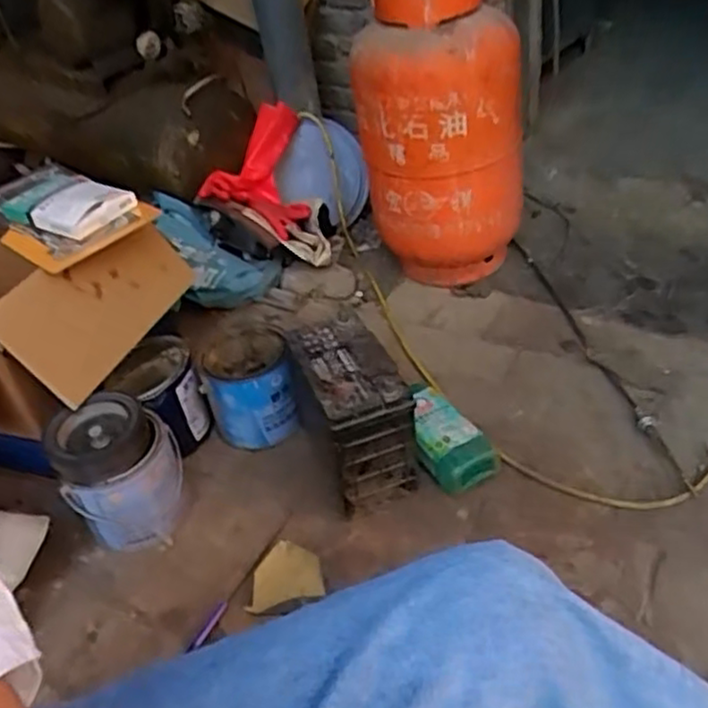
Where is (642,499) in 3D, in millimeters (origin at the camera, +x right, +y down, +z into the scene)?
(419, 212, 1031)

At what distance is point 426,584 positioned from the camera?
0.433 meters

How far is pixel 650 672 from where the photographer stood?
0.504 metres

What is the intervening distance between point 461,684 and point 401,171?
1.105 metres

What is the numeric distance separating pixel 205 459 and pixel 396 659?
858 millimetres

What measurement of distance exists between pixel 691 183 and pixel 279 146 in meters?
1.008

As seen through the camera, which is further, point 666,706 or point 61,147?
point 61,147

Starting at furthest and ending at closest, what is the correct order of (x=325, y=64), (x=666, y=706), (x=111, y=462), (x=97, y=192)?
(x=325, y=64) → (x=97, y=192) → (x=111, y=462) → (x=666, y=706)

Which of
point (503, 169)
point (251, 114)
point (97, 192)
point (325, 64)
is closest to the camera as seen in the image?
point (97, 192)

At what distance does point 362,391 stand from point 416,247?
581 millimetres

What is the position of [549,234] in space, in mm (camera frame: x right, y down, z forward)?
(447, -273, 1614)

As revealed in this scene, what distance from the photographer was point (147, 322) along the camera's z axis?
3.986 ft

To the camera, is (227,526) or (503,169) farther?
(503,169)

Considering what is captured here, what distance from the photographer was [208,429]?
1255 mm

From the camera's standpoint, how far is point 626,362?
1275mm

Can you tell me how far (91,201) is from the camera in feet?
3.731

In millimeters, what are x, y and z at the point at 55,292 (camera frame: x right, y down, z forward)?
(-461, -96, 1109)

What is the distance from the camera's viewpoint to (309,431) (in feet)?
4.067

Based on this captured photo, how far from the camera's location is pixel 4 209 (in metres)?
1.238

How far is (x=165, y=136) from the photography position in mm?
1679

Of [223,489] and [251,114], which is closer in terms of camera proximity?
[223,489]

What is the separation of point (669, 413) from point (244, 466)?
2.293 ft

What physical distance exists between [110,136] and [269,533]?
1135mm
